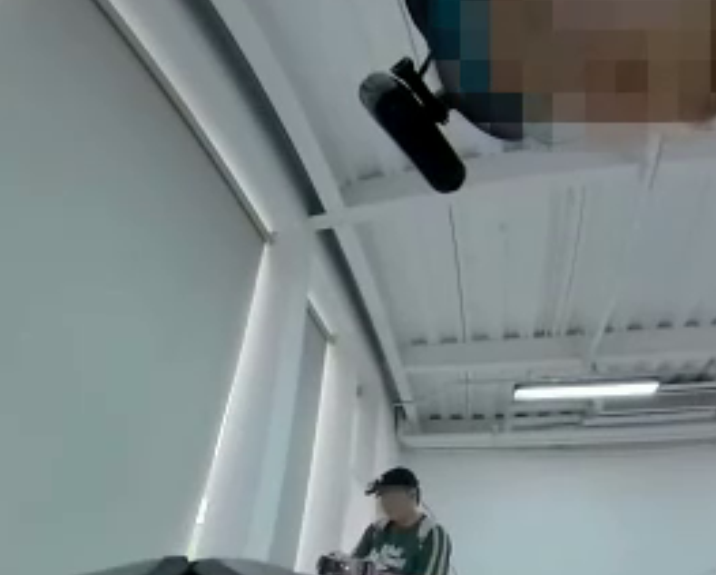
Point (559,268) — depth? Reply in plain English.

Point (559,268) sits about 2.96m away.

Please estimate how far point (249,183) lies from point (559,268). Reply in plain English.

About 2.16m, straight-line.

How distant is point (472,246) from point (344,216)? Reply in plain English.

Best guess: 0.96m.

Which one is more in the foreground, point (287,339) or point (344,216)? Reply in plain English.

Closer: point (287,339)

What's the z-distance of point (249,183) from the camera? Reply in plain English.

About 1.92m.

